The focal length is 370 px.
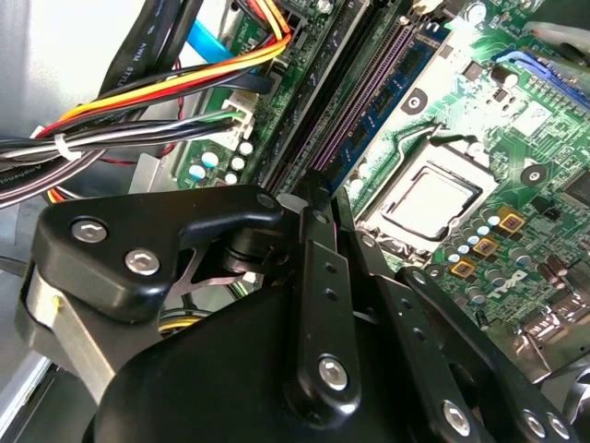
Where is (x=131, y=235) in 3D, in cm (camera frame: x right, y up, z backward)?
(-3.4, -0.4, -7.7)

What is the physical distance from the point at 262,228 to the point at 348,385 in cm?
5.9

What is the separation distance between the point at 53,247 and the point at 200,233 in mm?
34

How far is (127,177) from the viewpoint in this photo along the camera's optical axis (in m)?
0.20

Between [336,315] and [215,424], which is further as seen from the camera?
[336,315]

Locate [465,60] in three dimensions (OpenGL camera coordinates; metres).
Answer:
(0.071, 0.065, -0.149)

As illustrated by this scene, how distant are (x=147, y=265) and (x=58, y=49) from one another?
0.508 ft

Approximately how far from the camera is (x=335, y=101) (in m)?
0.16

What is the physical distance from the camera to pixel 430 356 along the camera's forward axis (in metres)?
0.08

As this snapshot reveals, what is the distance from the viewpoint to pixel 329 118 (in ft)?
0.53

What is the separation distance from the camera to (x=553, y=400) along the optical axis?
187 mm

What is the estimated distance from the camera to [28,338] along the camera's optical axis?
80 millimetres

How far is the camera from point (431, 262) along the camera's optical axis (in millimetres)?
212

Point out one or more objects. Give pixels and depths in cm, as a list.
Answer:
- memory stick [398,93]: 14.0 cm

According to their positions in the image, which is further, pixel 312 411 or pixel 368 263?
pixel 368 263

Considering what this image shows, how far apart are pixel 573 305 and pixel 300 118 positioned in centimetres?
21.1

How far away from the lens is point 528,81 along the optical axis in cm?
15.4

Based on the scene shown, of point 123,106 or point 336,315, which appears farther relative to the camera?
point 123,106
